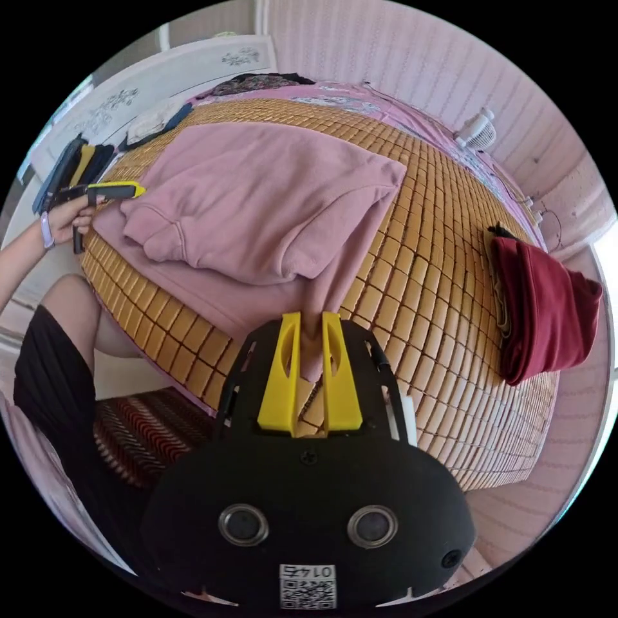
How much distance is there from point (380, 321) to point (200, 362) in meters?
0.217

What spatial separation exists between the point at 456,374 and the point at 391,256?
0.198 meters

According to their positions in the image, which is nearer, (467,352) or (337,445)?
(337,445)

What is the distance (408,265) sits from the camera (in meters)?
0.232

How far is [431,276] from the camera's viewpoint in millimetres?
233

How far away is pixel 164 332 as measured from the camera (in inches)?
7.18

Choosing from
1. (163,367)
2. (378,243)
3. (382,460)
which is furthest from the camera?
(378,243)

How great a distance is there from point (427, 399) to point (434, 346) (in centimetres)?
7.2

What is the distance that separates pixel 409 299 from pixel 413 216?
164mm

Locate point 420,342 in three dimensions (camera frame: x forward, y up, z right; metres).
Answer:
(0.208, -0.035, 0.143)

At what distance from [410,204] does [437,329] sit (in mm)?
237

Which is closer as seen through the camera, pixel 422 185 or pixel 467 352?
pixel 467 352

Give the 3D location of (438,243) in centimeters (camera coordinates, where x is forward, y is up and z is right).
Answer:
(25.1, 12.4, 22.0)

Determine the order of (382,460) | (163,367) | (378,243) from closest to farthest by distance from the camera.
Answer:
1. (382,460)
2. (163,367)
3. (378,243)

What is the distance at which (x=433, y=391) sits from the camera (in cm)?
19.5

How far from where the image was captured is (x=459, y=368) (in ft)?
0.671

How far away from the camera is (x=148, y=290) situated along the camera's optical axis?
19.3 cm

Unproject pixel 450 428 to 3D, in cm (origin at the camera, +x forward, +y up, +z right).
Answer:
(18.4, -16.5, 20.5)

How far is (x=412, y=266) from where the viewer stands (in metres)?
0.236

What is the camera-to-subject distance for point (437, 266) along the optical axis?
0.238m

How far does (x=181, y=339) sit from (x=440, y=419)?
1.157ft

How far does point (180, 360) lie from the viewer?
0.177 meters
